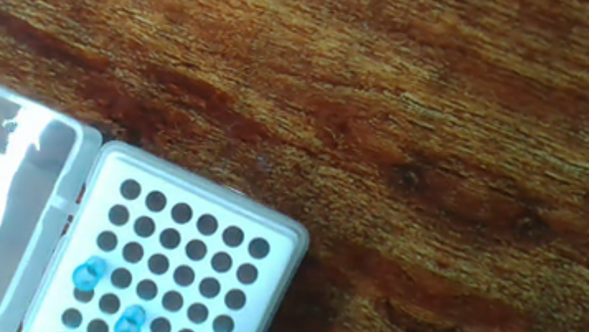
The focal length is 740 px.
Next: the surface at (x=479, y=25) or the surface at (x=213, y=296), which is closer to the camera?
the surface at (x=213, y=296)
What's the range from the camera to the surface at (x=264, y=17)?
approximately 13.0in
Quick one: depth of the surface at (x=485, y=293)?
approximately 13.6in
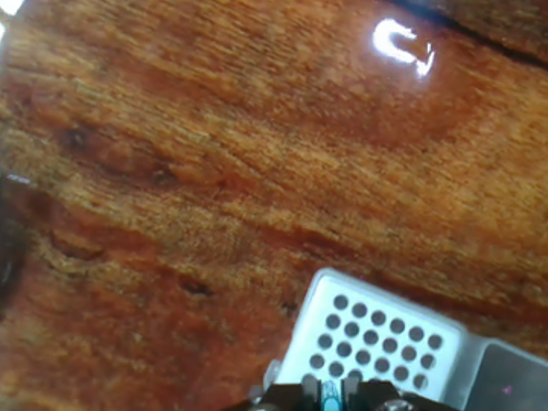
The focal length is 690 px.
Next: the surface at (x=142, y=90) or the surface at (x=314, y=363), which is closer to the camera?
the surface at (x=314, y=363)
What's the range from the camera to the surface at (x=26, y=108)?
approximately 17.1in
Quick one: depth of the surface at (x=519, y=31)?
approximately 16.5in
